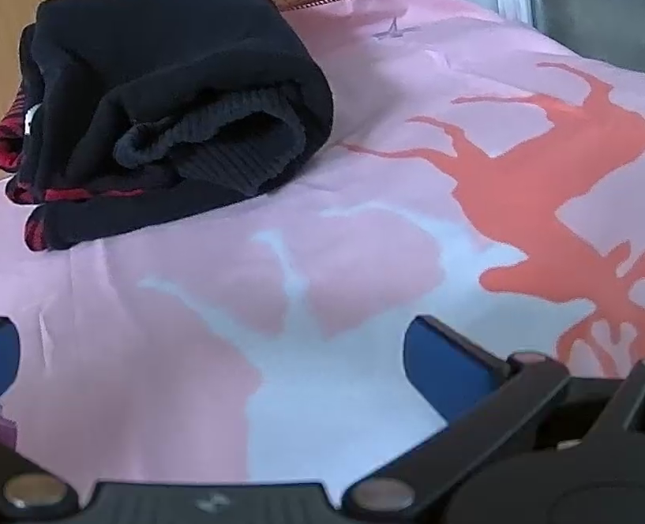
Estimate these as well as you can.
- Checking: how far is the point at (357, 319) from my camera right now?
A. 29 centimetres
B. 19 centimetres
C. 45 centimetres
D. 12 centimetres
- B
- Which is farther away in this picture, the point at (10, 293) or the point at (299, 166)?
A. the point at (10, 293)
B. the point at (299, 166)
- B
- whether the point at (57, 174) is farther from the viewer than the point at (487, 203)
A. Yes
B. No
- A
